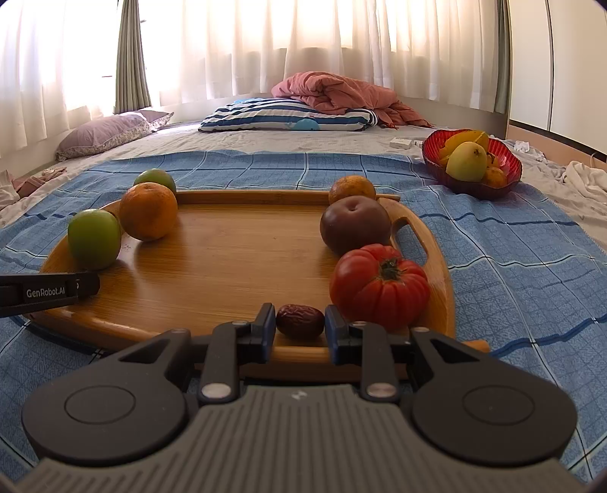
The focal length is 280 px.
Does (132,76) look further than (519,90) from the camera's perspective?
Yes

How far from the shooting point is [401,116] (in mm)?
1262

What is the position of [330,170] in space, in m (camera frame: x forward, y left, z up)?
(0.499, -0.054, 0.127)

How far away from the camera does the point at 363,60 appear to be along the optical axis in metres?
1.320

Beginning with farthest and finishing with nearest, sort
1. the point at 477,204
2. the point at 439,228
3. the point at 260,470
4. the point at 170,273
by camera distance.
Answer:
the point at 477,204, the point at 439,228, the point at 170,273, the point at 260,470

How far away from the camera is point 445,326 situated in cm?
15.1

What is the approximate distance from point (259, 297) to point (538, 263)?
307mm

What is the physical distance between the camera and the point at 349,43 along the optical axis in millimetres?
1277

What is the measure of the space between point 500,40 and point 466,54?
30.5cm

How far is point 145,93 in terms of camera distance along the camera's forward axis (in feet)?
4.388

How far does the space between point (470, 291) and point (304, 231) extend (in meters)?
0.172

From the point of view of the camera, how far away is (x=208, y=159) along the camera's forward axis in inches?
21.76

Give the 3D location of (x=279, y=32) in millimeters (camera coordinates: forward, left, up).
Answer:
(1238, 114, 1138)

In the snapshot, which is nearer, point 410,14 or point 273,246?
point 273,246

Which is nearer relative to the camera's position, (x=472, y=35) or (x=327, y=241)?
(x=327, y=241)

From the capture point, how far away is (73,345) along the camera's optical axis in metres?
0.151

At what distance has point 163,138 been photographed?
3.362ft

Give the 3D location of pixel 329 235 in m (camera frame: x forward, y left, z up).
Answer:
(0.245, -0.025, 0.005)

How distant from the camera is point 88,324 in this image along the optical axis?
14.4 cm

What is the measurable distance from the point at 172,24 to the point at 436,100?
160.8cm

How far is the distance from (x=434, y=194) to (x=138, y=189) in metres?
0.391

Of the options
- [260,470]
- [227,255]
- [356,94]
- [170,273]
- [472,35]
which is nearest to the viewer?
[260,470]

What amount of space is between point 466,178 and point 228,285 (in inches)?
16.44
